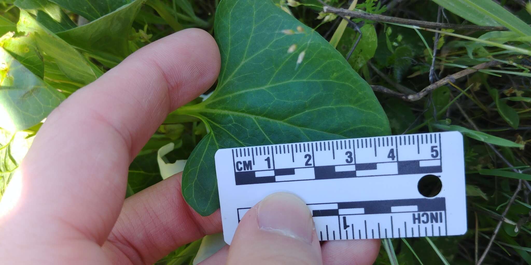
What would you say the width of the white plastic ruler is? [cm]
Around 2.6 cm across.
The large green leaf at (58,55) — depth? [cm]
10.0 cm or so.
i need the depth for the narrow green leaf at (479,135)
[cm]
The narrow green leaf at (479,135) sits about 9.8 cm away.
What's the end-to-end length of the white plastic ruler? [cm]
It's 6.5 cm long.
